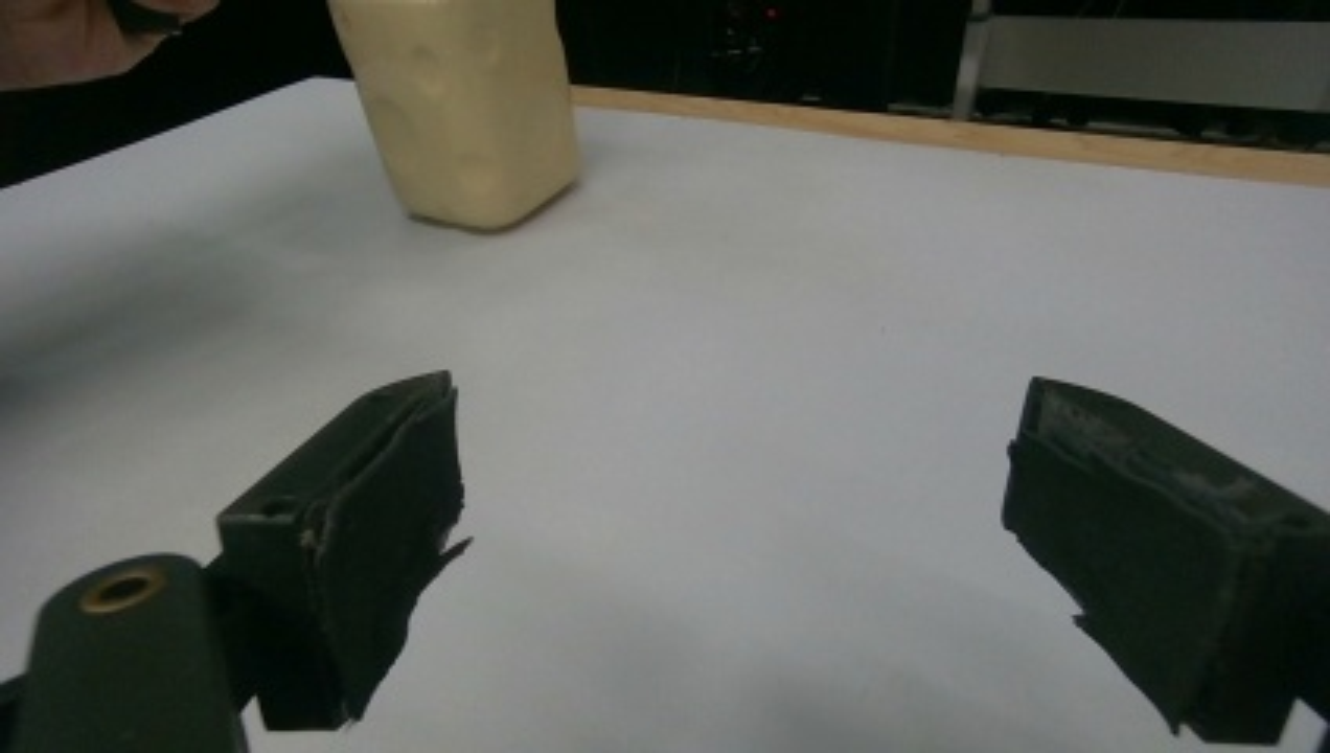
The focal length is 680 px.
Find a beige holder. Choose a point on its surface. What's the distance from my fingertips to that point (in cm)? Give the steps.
Where the fingertips would meet: pixel (718, 415), depth ≈ 11.2 cm
Beige holder: pixel (459, 108), depth ≈ 30.3 cm
Forward = object depth − fingertip depth = 30.3 − 11.2 = 19.1 cm
Right of the fingertips ≈ -10.0 cm
Down from the fingertips ≈ -12.6 cm
Total distance = √(forward² + right² + down²) = √(19.1² + (-10.0)² + (-12.6)²) = 25.0 cm
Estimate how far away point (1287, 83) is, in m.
1.26
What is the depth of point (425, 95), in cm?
30.4
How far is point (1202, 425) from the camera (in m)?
0.21
